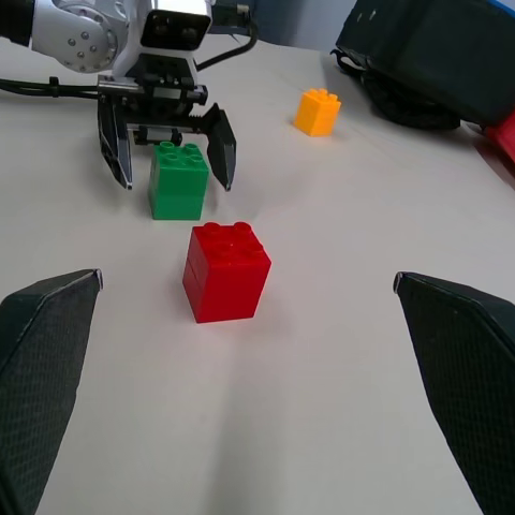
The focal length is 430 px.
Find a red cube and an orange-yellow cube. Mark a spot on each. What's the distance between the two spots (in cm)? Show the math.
Red cube: at (226, 263), depth ≈ 19.7 cm
Orange-yellow cube: at (318, 113), depth ≈ 45.3 cm
Gap across the image ≈ 18.6 cm
Depth gap = 45.3 − 19.7 = 25.6 cm
Straight-line distance = √(gap across the image² + depth gap²) = √(18.6² + 25.6²) = 31.6 cm
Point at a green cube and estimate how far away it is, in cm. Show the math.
Location: (179, 172)
Opposite edges: (173, 219), (183, 147)
Size in the image = √((183 − 173)² + (219 − 147)²) = 73 px
Physical size ≈ 4.8 cm
Depth = focal length × physical size / size in the image = 430 × 4.8 / 73 = 28.3 cm
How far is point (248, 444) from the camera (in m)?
0.168
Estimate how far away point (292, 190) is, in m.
0.348
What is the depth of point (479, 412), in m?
0.069
